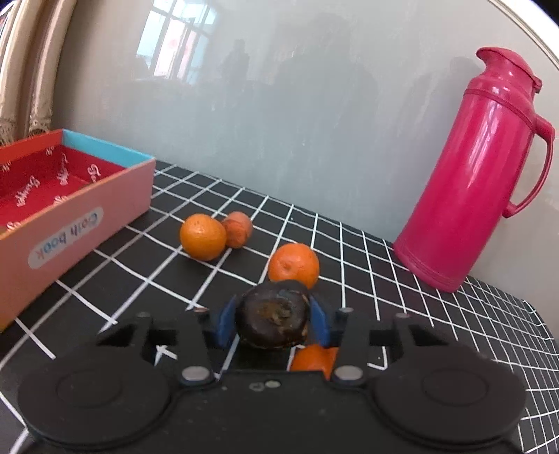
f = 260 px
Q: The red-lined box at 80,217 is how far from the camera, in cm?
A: 14.9 centimeters.
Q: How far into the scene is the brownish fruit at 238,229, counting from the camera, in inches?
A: 9.4 inches.
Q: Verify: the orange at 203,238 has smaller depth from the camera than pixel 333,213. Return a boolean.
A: True
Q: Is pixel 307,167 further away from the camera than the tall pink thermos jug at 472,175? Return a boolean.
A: True
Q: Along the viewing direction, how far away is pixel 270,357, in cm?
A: 15.9 centimeters.
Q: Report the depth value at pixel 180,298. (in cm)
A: 17.7 centimeters.
